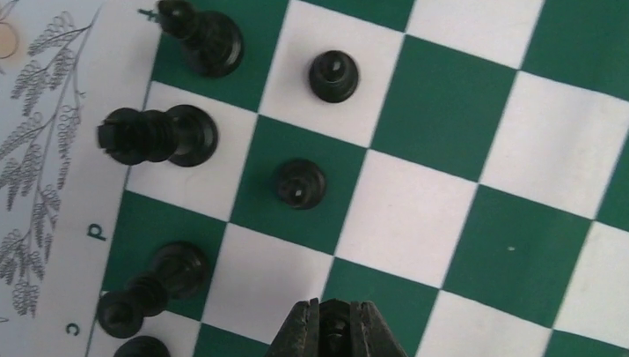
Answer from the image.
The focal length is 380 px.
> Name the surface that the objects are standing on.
a green and white chessboard
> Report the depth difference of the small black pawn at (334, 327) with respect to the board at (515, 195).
-2.7cm
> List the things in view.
black chess pieces, a chessboard, gripper fingers
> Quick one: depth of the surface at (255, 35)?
12.1cm
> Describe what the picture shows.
A dark gripper is over a black chess piece on a green and white board, with several other black pieces standing nearby.
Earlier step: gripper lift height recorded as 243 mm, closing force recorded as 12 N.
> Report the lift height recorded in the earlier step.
243 mm
